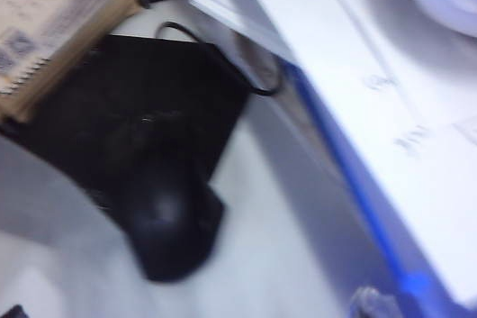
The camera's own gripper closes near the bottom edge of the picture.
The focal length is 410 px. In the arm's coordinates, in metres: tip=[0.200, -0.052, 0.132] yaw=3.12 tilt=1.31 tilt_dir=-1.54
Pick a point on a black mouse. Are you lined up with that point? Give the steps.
Black mouse: at (168, 216)
Spot straight below the gripper: below the image
Gap right in the image ≈ -0.040 m
Gap up in the image ≈ 0.084 m
Image right, in the arm's axes = (cos(yaw), sin(yaw)) = (cos(3.12), sin(3.12)) = (-1.000, 0.022)
Image up, in the arm's axes = (-sin(yaw), cos(yaw)) = (-0.022, -1.000)
Move = gap right * image right + gap up * image up = -0.040 * (-1.000, 0.022) + 0.084 * (-0.022, -1.000) = (0.038, -0.085) m
Target = tip + move = (0.200, -0.052) + (0.038, -0.085) = (0.238, -0.137) m
Distance to move = sqrt(0.038^2 + (-0.085)^2) = 0.093 m
Lined up (within 0.02 m)? 0.093 >= 0.02, so no
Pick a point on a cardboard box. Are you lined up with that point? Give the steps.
Cardboard box: at (14, 9)
Spot straight below the gripper: below the image
Gap right in the image ≈ -0.174 m
Gap up in the image ≈ 0.262 m
Image right, in the arm's axes = (cos(yaw), sin(yaw)) = (cos(3.12), sin(3.12)) = (-1.000, 0.022)
Image up, in the arm's axes = (-sin(yaw), cos(yaw)) = (-0.022, -1.000)
Move = gap right * image right + gap up * image up = -0.174 * (-1.000, 0.022) + 0.262 * (-0.022, -1.000) = (0.168, -0.266) m
Target = tip + move = (0.200, -0.052) + (0.168, -0.266) = (0.368, -0.318) m
Distance to move = sqrt(0.168^2 + (-0.266)^2) = 0.315 m
Lined up (within 0.02 m)? 0.315 >= 0.02, so no
